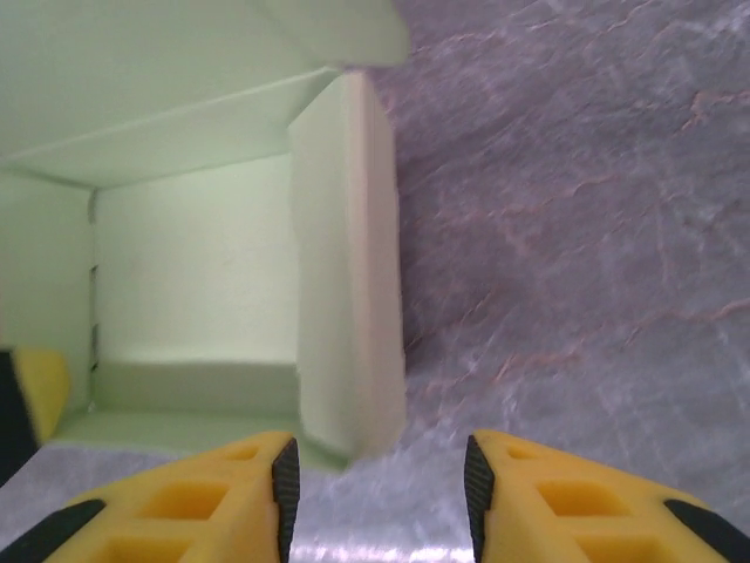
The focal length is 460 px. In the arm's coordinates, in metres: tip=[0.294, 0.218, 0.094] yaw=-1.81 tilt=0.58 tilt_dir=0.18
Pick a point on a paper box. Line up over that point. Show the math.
Paper box: pixel (346, 340)
Going straight down, the gripper lands at: (436, 387)
Offset right in the image ≈ -0.017 m
Offset up in the image ≈ 0.020 m
Image right, in the arm's axes = (cos(yaw), sin(yaw)) = (cos(-1.81), sin(-1.81)) = (-0.237, -0.972)
Image up, in the arm's axes = (-sin(yaw), cos(yaw)) = (0.972, -0.237)
Move = offset right · image right + offset up · image up = -0.017 · (-0.237, -0.972) + 0.020 · (0.972, -0.237) = (0.023, 0.012) m
New position = tip + move = (0.294, 0.218) + (0.023, 0.012) = (0.317, 0.230) m
Length of the move = √(0.023² + 0.012²) = 0.026 m
Lined up already (within 0.02 m)? 0.026 ≥ 0.02, so no
